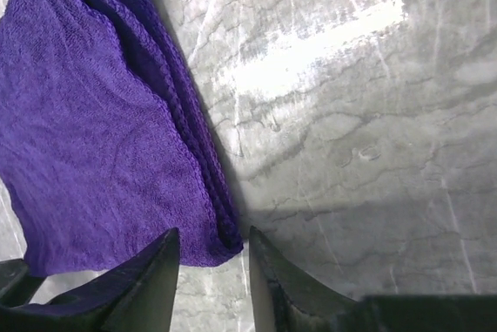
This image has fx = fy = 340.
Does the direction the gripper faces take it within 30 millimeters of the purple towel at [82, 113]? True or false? false
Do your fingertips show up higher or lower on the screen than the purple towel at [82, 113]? lower
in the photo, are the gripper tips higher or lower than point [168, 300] higher
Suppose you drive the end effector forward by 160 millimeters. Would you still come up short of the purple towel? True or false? false
